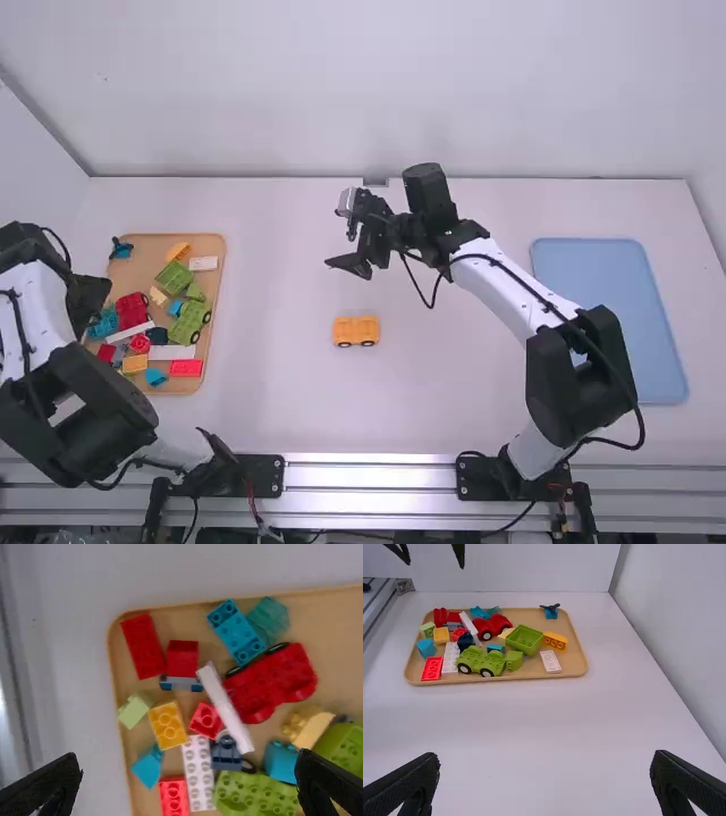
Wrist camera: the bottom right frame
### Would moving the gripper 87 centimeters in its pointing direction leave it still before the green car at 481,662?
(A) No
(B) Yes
(A) No

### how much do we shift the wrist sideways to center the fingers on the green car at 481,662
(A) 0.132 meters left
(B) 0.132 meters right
(A) 0.132 meters left

